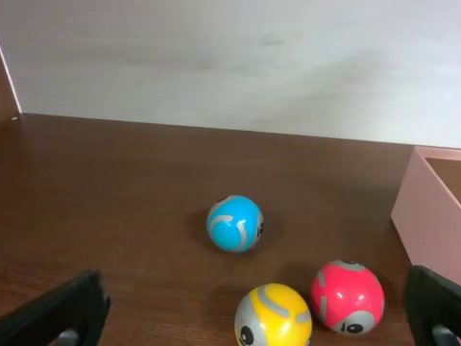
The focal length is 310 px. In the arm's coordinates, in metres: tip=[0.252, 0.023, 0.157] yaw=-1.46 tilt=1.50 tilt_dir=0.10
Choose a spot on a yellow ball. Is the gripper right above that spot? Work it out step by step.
Yellow ball: at (273, 317)
Where the gripper would land: below the picture
Offset right in the picture ≈ 0.018 m
Offset up in the picture ≈ 0.073 m
Picture right, in the arm's axes = (cos(yaw), sin(yaw)) = (cos(-1.46), sin(-1.46)) = (0.111, -0.994)
Picture up, in the arm's axes = (-sin(yaw), cos(yaw)) = (0.994, 0.111)
Move = offset right × picture right + offset up × picture up = 0.018 × (0.111, -0.994) + 0.073 × (0.994, 0.111) = (0.075, -0.010) m
Target = tip + move = (0.252, 0.023) + (0.075, -0.010) = (0.327, 0.013) m
Length of the move = √(0.075² + (-0.010)²) = 0.076 m
Lined up (within 0.02 m)? 0.076 ≥ 0.02, so no
